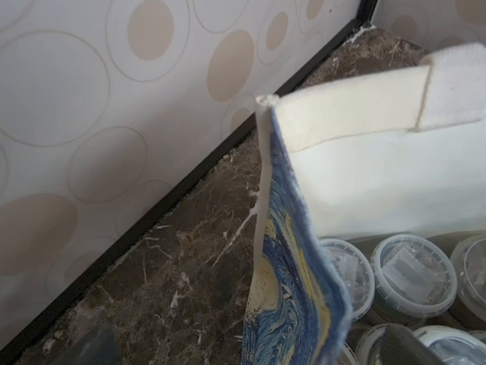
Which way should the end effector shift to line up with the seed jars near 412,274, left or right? right
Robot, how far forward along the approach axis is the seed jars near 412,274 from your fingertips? 11.8 cm
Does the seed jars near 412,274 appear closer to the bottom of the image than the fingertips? no
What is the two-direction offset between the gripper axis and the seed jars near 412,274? 14.3 cm to the right / 8.8 cm down
